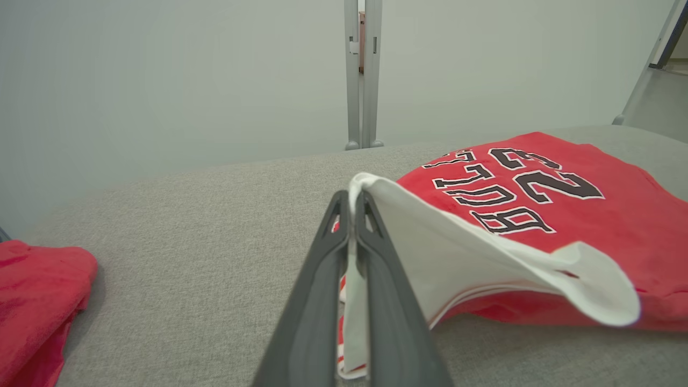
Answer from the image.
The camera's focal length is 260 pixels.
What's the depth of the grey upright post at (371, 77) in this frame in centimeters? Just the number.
65.8
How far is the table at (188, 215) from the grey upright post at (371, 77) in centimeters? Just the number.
53.6
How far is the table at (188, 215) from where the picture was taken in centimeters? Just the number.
28.7
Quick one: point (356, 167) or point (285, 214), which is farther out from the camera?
point (356, 167)
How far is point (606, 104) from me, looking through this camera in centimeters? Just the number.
85.2
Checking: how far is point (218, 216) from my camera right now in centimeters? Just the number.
28.2
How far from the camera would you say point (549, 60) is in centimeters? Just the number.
72.6
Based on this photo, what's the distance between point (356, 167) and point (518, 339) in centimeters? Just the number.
25.0
